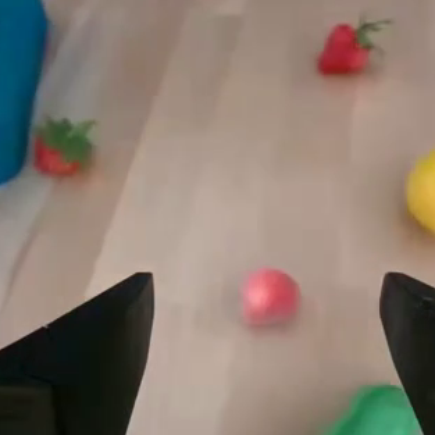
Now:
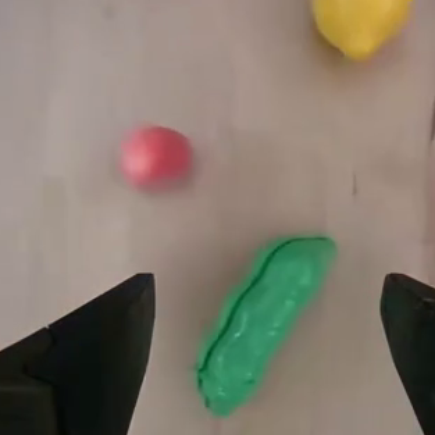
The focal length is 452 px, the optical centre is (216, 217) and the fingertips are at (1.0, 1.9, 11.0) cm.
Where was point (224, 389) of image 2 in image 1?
out of view
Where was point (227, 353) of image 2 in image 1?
out of view
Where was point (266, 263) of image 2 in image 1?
[362, 407]
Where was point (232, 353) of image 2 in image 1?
out of view
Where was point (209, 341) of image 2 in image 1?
out of view
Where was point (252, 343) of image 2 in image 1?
out of view
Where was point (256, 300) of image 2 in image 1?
out of view
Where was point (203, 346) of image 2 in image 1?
out of view
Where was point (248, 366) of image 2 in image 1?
out of view
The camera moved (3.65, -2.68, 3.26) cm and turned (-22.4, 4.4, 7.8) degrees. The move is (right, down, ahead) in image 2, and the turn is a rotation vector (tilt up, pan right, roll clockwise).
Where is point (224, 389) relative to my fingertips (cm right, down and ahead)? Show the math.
Match in image 1: out of view, so can't triangulate
Estimated depth: about 18.4 cm
Right of the camera = (x - centre x) * depth / focal length = (224 - 216) * 18.4 / 452 = 0.3 cm
Down from the camera = (y - centre y) * depth / focal length = (389 - 217) * 18.4 / 452 = 7.0 cm
Offset = (right, down, depth) - fingertips = (0.3, 7.0, 18.4) - (1.0, 1.9, 11.0) = (-0.7, 5.1, 7.4) cm
Between the fingers? no
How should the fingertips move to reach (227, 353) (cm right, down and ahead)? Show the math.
Match in image 1: out of view, so can't triangulate
Estimated depth: about 18.6 cm
Right of the camera = (x - centre x) * depth / focal length = (227 - 216) * 18.6 / 452 = 0.5 cm
Down from the camera = (y - centre y) * depth / focal length = (353 - 217) * 18.6 / 452 = 5.6 cm
Offset = (right, down, depth) - fingertips = (0.5, 5.6, 18.6) - (1.0, 1.9, 11.0) = (-0.5, 3.7, 7.6) cm
Between the fingers? no
